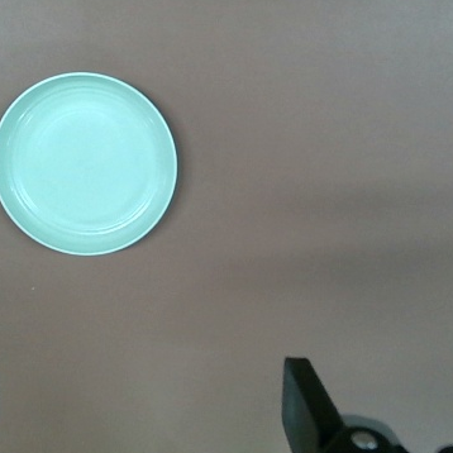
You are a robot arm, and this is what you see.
Q: teleop check: sideways distance from claw to the mint-green plate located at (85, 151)? Report lengths in centimetres.
A: Estimate: 8.6 cm left.
Q: With 20 cm more along my pointing direction, would I still be short of the mint-green plate?
A: Yes.
Q: For the mint-green plate, give the up-or-down offset from the gripper's boresight in the wrist image. Report lengths in centimetres.
A: Estimate: 5.9 cm up.
